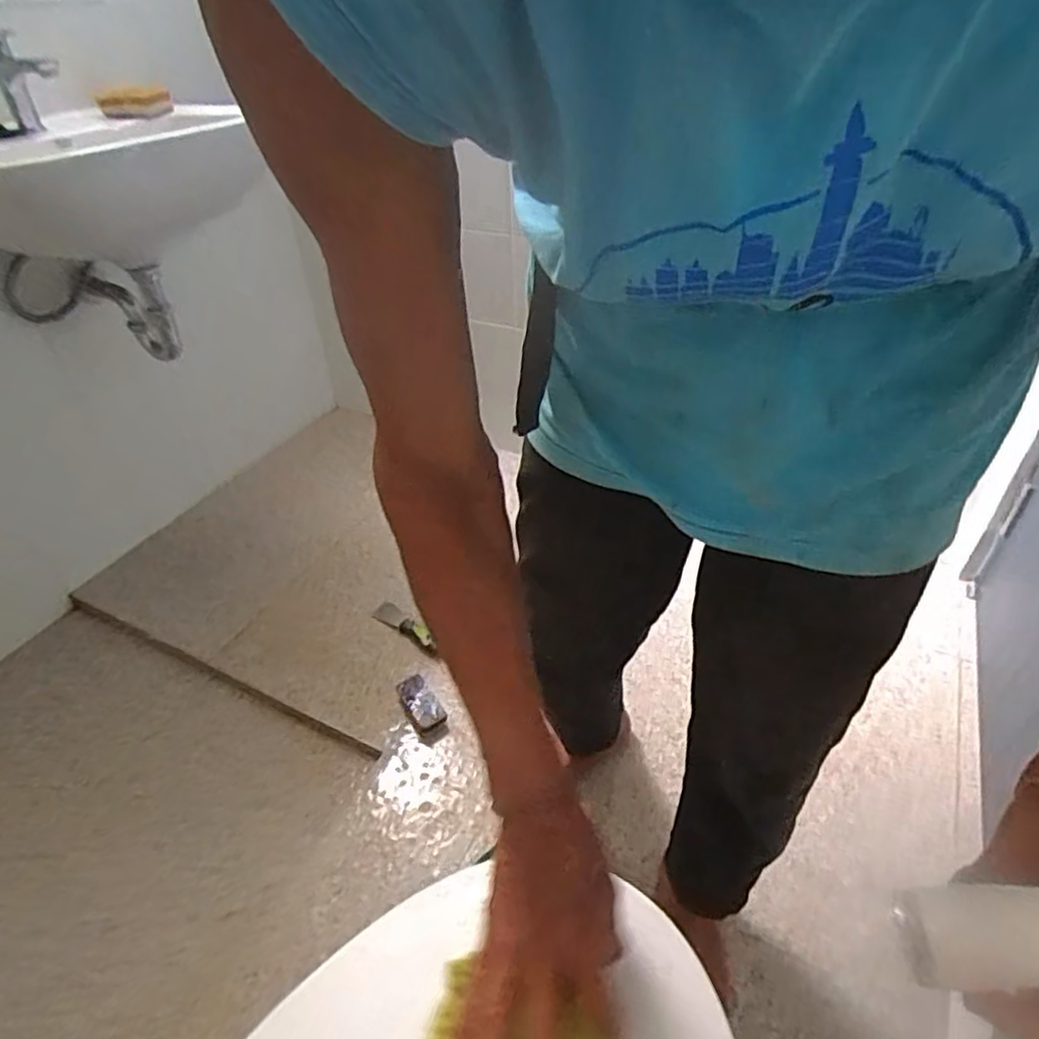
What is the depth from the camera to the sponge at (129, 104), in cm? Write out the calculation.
Edge pixels: (96, 102), (173, 102)
Physical size across the view ≈ 13.3 cm
Apparent size = 173 − 96 = 77 px
Focal length ≈ 660 px
Distance from the camera = focal length × physical size ÷ apparent size = 660 × 13.3 ÷ 77 = 114.0 cm
